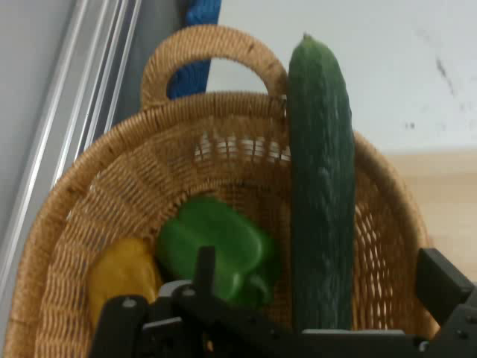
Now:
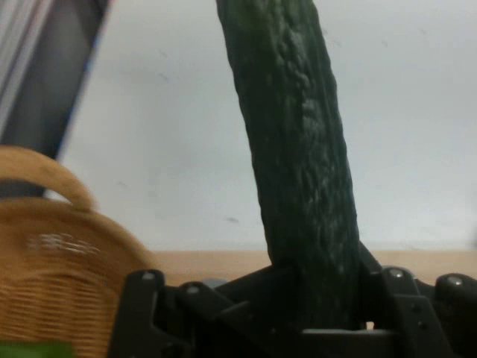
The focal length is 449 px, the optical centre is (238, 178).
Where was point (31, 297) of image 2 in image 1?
hidden
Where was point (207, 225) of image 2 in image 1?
[380, 132]
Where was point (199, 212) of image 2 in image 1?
[368, 120]
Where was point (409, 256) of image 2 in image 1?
out of view
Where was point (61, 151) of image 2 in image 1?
[209, 74]
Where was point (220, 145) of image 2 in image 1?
[381, 52]
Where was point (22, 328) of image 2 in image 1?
hidden
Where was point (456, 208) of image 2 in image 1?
out of view
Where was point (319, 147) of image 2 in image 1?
moved
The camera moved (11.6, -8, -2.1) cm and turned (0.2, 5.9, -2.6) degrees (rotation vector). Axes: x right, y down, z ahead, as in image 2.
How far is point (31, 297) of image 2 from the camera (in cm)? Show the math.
In image 1: hidden, so can't triangulate
Estimated depth ≈ 39.6 cm
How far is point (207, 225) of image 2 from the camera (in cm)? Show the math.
In image 1: (380, 132)
Lens distortion: small
Without the rotation = (380, 132) rotated by (-0.2, -5.9, 2.6) degrees = (332, 140)
Shift in x = 332 − 207 = 125 px
Pixels from centre = 332 − 238 = 94 px
Depth = (focal length × move right − pixels from centre × move ahead) / shift = (449 × 11.6 − 94 × (-2.1)) / 125 = (5208.4 − (-197.4)) / 125 = 5405.8 / 125 = 43.2 cm
